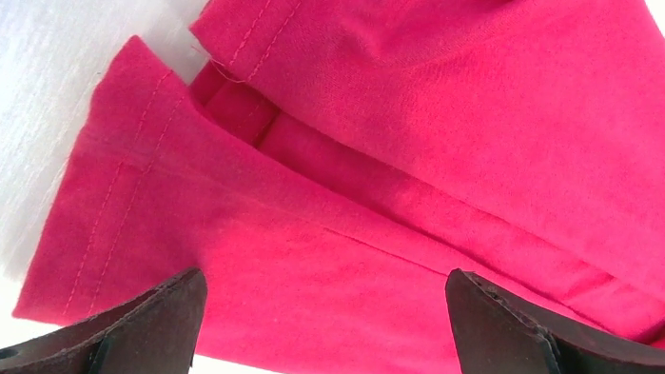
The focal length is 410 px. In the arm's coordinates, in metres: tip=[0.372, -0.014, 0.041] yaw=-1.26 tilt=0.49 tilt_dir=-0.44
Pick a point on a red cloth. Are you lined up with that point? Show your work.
Red cloth: at (424, 136)
Spot straight below the gripper: (314, 250)
Offset right in the image ≈ 0.045 m
Offset up in the image ≈ 0.042 m
Image right, in the arm's axes = (cos(yaw), sin(yaw)) = (cos(-1.26), sin(-1.26)) = (0.306, -0.952)
Image up, in the arm's axes = (-sin(yaw), cos(yaw)) = (0.952, 0.306)
Move = offset right × image right + offset up × image up = 0.045 × (0.306, -0.952) + 0.042 × (0.952, 0.306) = (0.054, -0.030) m
Target = tip + move = (0.372, -0.014) + (0.054, -0.030) = (0.426, -0.044) m
Length of the move = √(0.054² + (-0.030)²) = 0.062 m
Lined up (within 0.02 m)? 0.062 ≥ 0.02, so no
